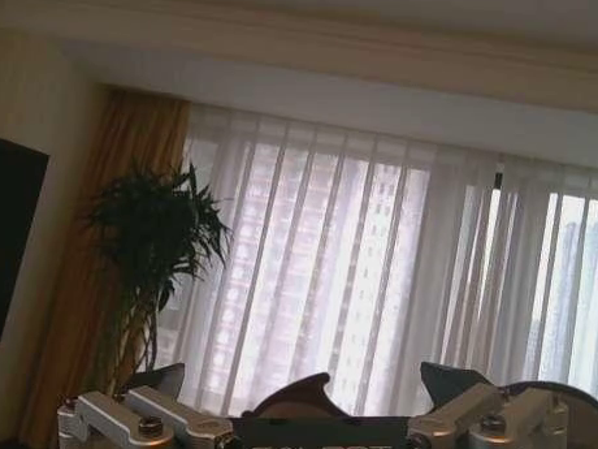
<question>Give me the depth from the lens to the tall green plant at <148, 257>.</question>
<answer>Looks like 2.34 meters.</answer>
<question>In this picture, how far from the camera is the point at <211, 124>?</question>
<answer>Approximately 3.29 meters.</answer>
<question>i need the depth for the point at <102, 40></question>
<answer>Looks like 2.45 meters.</answer>
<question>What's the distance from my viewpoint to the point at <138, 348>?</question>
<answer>Roughly 2.53 meters from the viewpoint.</answer>
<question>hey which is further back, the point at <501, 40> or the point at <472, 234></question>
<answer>My answer is the point at <472, 234>.</answer>
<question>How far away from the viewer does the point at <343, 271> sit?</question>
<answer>Estimated at 3.05 meters.</answer>
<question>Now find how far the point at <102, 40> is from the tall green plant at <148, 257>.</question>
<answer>About 1.06 meters.</answer>
